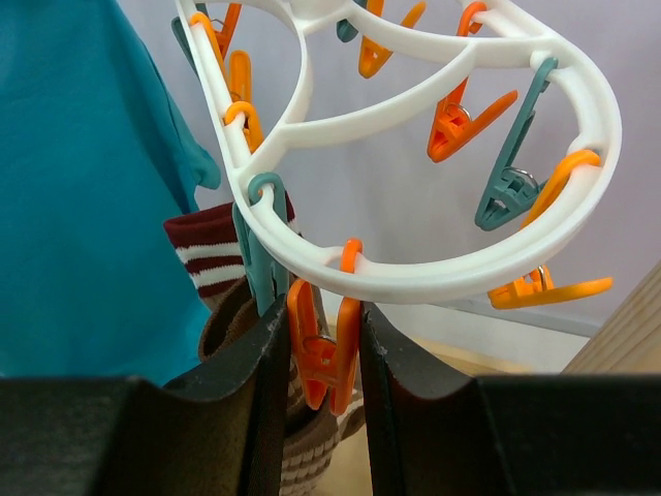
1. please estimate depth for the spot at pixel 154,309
about 52.3 cm
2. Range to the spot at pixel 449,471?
about 4.7 cm
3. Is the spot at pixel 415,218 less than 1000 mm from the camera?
yes
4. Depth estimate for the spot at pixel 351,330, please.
about 12.7 cm
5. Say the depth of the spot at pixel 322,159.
about 55.0 cm
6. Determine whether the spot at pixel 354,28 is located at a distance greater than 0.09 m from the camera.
yes
